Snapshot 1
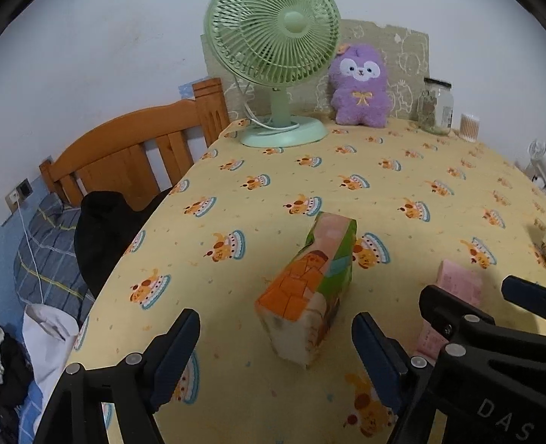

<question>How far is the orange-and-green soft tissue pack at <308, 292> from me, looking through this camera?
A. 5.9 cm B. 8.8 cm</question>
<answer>B</answer>
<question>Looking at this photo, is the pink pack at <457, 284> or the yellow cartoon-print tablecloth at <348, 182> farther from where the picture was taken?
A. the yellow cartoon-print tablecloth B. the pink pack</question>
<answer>A</answer>
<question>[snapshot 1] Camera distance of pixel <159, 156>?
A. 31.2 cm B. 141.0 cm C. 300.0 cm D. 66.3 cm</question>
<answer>D</answer>
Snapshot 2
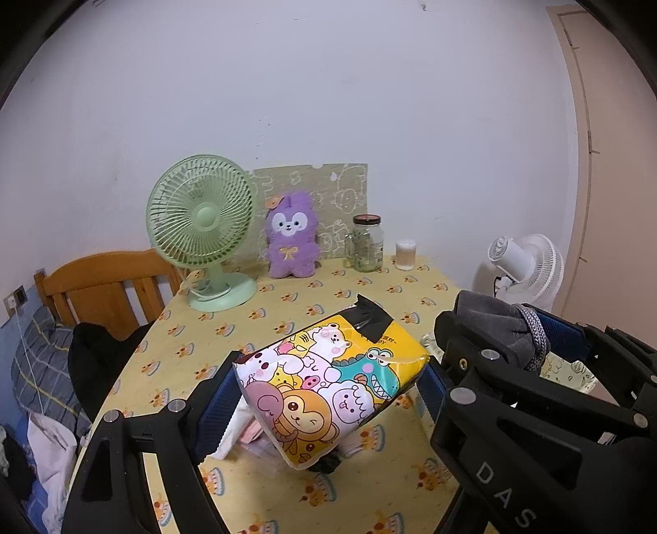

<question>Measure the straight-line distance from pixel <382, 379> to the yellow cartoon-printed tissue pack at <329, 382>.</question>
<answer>2.1 cm</answer>
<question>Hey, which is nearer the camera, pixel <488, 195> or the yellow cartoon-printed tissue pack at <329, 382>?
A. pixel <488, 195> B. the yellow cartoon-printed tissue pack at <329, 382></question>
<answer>B</answer>
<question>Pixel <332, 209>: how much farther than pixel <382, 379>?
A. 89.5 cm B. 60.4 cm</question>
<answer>B</answer>
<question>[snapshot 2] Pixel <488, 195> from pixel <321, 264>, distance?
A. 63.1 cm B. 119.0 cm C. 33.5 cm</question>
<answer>A</answer>
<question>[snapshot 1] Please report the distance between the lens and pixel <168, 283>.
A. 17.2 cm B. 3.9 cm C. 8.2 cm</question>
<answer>A</answer>
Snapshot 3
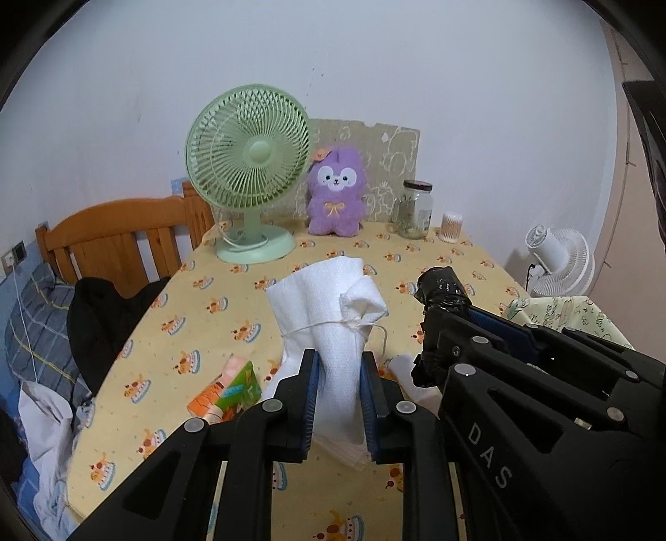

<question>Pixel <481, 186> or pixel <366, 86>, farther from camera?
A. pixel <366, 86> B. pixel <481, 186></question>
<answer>B</answer>
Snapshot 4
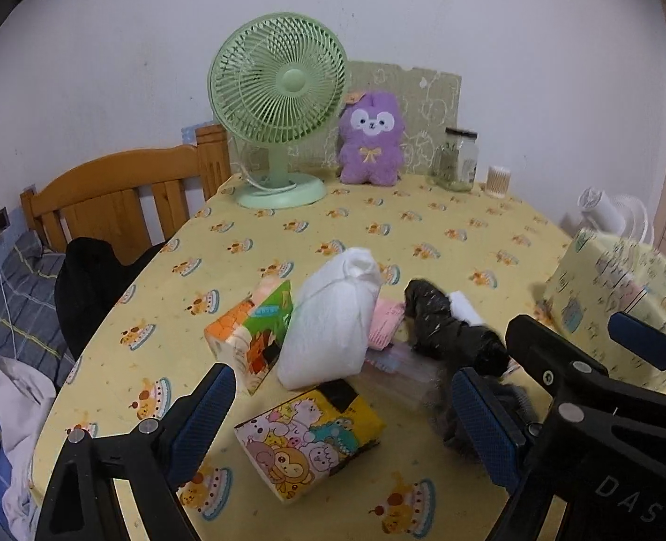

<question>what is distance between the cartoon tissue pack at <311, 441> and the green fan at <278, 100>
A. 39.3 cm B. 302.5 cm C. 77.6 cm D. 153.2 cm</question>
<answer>A</answer>
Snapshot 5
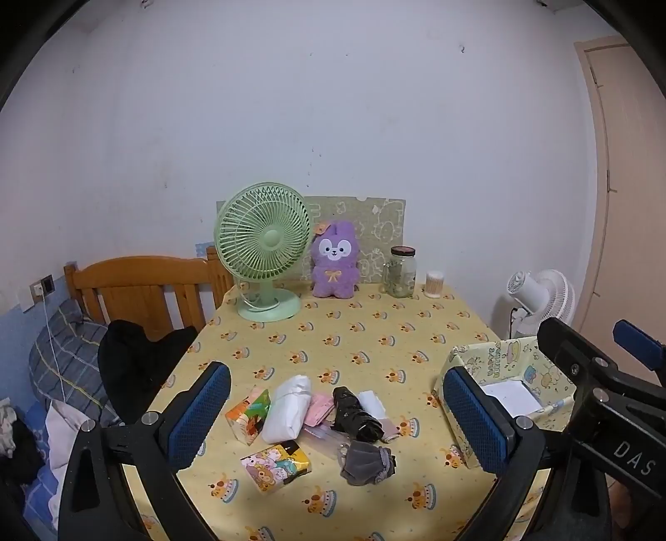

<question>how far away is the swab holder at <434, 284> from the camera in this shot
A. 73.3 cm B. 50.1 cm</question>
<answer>A</answer>
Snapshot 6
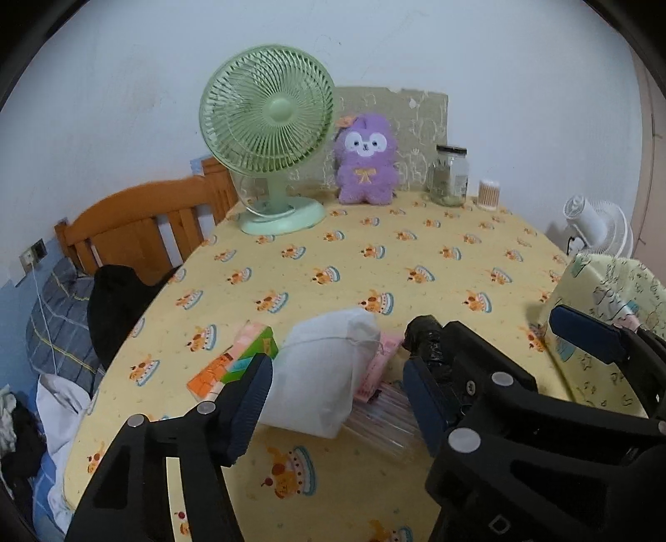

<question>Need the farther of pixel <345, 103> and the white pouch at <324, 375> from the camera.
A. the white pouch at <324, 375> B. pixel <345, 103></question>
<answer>B</answer>
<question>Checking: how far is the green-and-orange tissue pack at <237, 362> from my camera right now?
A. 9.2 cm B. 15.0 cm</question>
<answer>B</answer>
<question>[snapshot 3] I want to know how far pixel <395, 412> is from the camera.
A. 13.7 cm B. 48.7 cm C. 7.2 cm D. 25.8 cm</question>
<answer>C</answer>
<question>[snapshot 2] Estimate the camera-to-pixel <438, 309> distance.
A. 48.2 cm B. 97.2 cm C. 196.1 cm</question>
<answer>A</answer>
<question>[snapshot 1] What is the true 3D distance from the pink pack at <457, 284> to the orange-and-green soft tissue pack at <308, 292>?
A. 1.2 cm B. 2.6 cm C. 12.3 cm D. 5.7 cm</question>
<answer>C</answer>
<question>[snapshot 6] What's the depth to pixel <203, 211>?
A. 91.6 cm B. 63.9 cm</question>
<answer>B</answer>
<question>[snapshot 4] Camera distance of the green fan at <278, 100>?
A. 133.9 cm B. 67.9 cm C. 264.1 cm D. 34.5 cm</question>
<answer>D</answer>
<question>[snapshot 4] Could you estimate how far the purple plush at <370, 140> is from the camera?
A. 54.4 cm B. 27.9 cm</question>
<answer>A</answer>
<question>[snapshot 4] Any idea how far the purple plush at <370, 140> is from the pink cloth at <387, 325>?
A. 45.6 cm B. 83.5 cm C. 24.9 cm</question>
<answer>A</answer>
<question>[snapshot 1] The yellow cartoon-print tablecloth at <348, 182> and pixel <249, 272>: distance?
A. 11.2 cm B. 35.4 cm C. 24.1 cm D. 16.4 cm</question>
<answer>D</answer>
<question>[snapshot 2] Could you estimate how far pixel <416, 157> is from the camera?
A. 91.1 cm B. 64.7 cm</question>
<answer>B</answer>
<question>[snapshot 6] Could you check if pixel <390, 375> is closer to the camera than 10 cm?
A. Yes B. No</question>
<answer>B</answer>
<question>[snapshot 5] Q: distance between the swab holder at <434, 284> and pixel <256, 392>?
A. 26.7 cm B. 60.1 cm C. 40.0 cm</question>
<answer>B</answer>
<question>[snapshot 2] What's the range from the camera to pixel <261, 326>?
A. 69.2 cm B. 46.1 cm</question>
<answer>B</answer>
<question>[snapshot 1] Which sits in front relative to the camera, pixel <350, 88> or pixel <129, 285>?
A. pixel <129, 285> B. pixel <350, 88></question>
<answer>A</answer>
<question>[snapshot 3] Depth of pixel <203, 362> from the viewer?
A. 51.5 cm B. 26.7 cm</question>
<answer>B</answer>
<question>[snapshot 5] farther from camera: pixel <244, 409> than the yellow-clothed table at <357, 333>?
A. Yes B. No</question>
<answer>B</answer>
